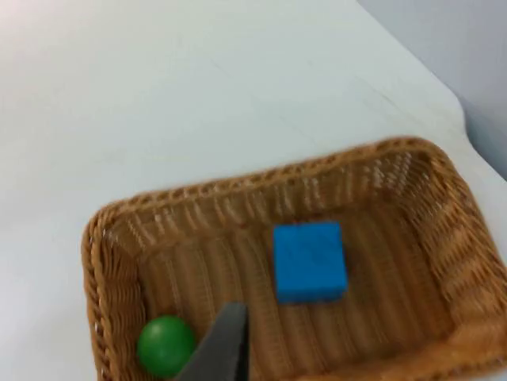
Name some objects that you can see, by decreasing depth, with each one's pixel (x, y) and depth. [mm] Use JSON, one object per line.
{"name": "brown wicker basket", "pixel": [426, 298], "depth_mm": 404}
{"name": "blue cube", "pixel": [310, 267], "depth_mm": 355}
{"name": "green ball", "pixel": [166, 344], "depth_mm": 352}

